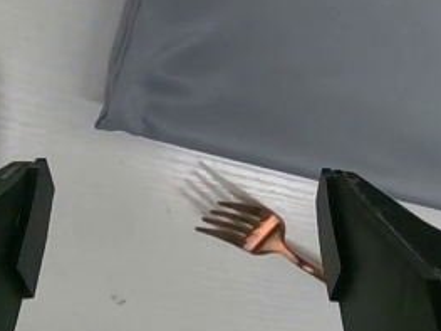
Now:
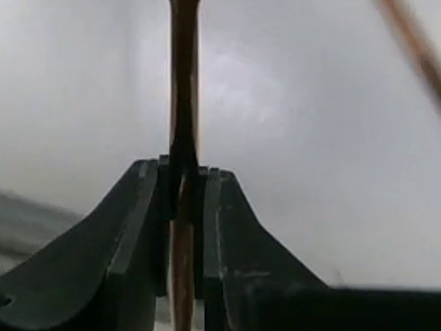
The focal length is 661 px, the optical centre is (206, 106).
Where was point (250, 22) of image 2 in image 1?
hidden
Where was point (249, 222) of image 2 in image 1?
on the gripper
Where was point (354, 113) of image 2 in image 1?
out of view
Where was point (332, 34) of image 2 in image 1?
hidden
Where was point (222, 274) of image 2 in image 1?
on the gripper
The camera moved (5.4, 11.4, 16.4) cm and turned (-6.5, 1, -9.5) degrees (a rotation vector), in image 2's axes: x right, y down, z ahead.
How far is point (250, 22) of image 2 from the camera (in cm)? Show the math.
In image 1: hidden, so can't triangulate
Depth ≈ 24.5 cm
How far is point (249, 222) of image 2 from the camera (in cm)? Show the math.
In image 1: it moves with the camera, so can't triangulate
Depth ≈ 10.8 cm
